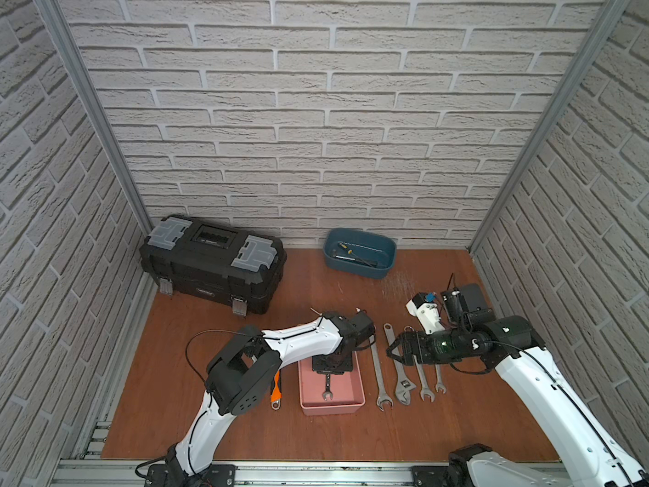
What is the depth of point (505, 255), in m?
1.086
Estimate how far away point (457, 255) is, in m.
1.224
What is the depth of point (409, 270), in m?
1.169
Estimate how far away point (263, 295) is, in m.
0.952
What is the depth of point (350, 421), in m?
0.847
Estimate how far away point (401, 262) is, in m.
1.190
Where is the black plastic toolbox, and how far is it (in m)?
(257, 263), 0.938 m
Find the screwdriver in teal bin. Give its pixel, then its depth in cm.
(351, 251), 120.3 cm
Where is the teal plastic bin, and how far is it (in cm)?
(364, 252), 121.4 cm
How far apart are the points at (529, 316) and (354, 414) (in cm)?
59.6
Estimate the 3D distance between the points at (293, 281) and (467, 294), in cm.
63.6
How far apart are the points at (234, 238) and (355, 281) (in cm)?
42.8
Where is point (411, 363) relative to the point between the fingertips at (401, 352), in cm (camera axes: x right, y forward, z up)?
-0.9, -9.2, -0.3
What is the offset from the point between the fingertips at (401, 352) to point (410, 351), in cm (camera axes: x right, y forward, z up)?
-0.9, -9.2, 2.2
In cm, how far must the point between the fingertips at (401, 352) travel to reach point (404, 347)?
9.7
